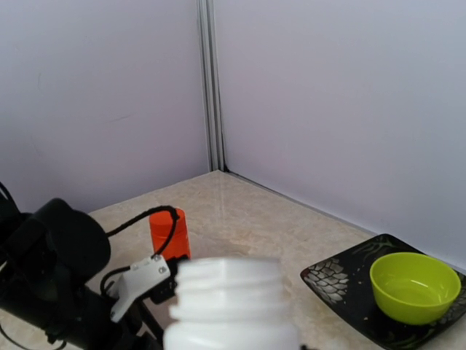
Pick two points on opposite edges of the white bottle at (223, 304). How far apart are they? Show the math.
True size ≈ 2.5 cm
Edge pixels: (178, 304), (287, 304)
Apparent size = 287 − 178 = 109 px
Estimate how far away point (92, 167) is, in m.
0.817
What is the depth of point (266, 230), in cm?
67.4
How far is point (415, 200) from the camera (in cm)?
58.0
